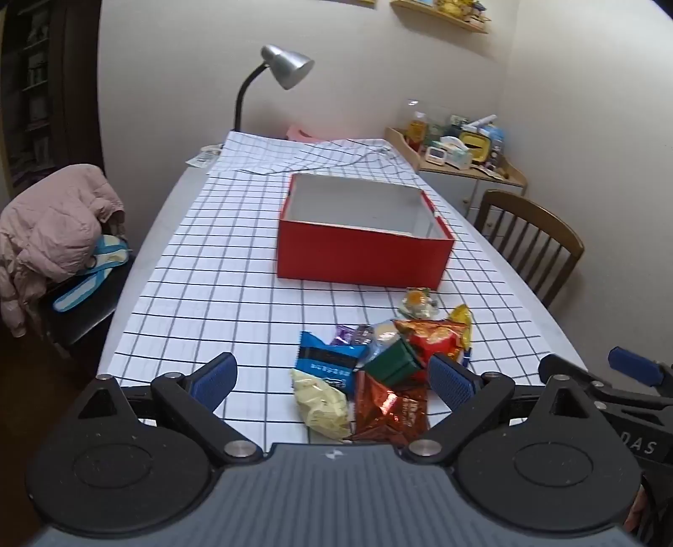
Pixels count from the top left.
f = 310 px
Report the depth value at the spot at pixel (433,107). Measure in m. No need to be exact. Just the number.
1.22

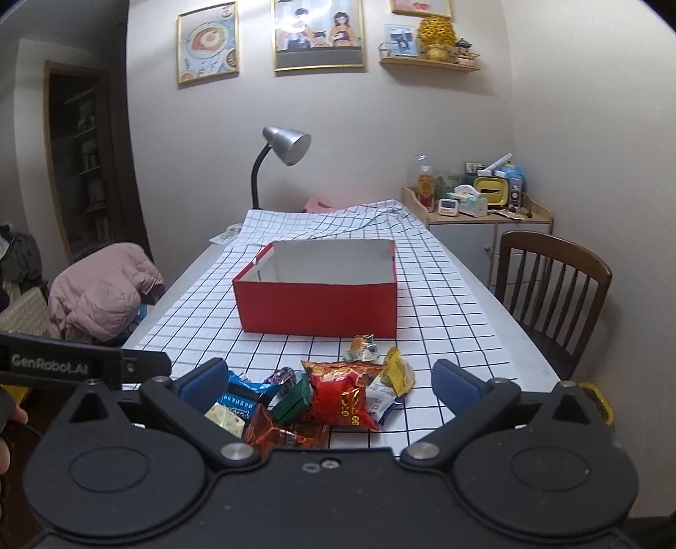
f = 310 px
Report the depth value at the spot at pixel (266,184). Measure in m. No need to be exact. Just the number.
1.32

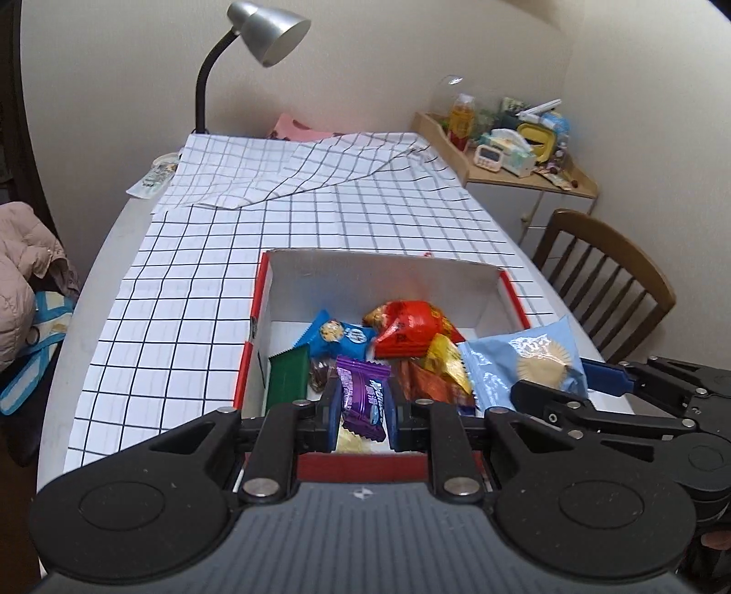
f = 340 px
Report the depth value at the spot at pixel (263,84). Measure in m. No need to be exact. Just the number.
0.78

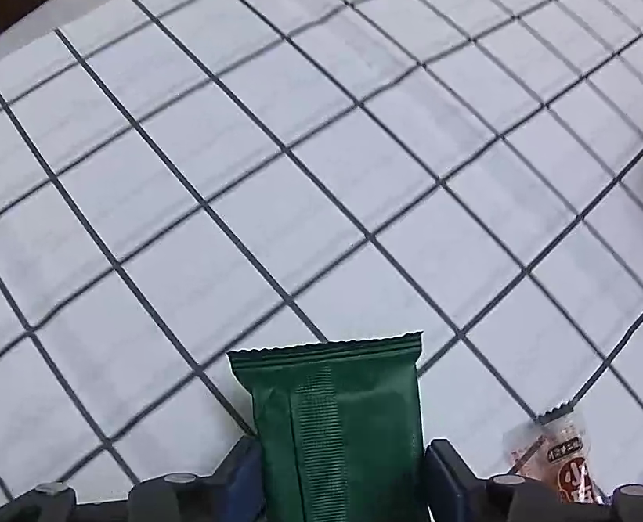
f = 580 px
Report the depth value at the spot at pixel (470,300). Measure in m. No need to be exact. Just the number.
0.20

